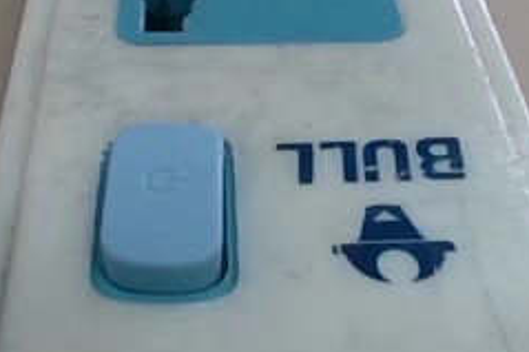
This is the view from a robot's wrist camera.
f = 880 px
Q: Width of the switch please. Answer in inches. Answer in JSON.
A: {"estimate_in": 0.4}
Q: Please tell me the depth of the switch as seen from the camera. Answer in inches. Answer in JSON.
A: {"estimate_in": 3.2}
Q: Straight-line distance, the power strip at pixel (x=266, y=98) to the switch at pixel (x=162, y=184) in inches? Answer in JSON.
A: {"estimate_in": 0.7}
